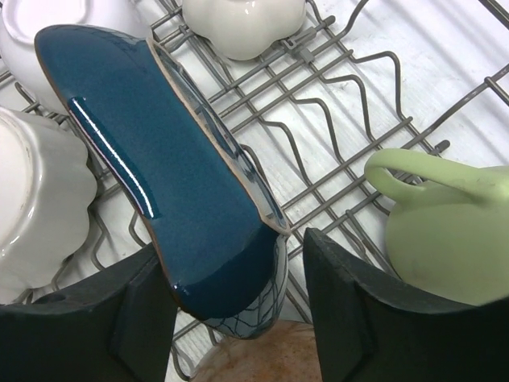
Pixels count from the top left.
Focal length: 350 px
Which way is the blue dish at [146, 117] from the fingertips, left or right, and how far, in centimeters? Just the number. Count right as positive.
-3.4
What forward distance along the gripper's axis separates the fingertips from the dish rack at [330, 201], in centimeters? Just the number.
7.2
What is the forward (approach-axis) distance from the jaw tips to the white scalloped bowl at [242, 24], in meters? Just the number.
0.171
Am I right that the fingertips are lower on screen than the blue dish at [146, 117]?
yes
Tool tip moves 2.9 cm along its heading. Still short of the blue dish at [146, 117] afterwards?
no
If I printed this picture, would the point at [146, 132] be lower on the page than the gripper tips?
no
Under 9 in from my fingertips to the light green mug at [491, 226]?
yes
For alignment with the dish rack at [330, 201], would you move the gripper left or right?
right
